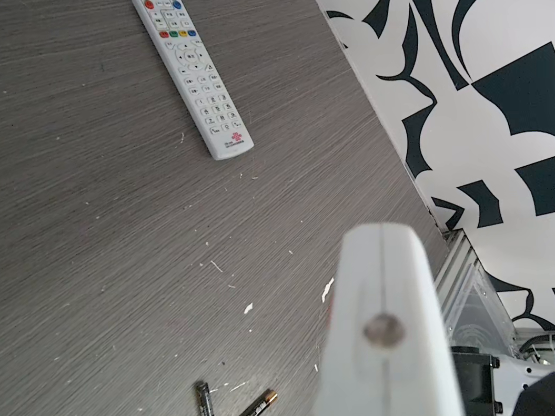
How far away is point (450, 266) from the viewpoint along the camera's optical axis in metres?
0.64

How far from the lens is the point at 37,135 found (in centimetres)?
37.2

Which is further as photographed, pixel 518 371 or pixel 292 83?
pixel 292 83

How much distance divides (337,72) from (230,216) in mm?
309

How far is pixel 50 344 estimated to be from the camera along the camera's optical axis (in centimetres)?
34.6

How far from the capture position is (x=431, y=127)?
2.044ft

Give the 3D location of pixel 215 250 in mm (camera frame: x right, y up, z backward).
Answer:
(-61, -43, -425)

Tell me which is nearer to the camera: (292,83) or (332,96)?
(292,83)

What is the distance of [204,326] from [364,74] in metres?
0.51

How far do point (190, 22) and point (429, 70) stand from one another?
38.4 centimetres

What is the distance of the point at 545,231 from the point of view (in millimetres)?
557

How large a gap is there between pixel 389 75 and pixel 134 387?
573 mm

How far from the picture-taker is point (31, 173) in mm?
364

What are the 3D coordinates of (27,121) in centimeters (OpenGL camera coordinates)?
(-20.1, 7.0, -37.1)

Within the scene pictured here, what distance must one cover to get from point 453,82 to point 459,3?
0.12 m

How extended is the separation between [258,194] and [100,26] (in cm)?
22.3

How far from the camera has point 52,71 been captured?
38.8 centimetres

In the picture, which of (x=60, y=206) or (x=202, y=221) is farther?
(x=202, y=221)

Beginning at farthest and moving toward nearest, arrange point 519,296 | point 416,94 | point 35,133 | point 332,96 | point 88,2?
point 519,296 → point 416,94 → point 332,96 → point 88,2 → point 35,133

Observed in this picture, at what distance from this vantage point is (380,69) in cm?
64.2

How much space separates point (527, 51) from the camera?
448 millimetres

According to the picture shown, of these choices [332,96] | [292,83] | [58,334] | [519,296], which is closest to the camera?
[58,334]

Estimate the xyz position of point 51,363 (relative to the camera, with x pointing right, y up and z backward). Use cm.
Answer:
(-16.6, -11.3, -34.4)
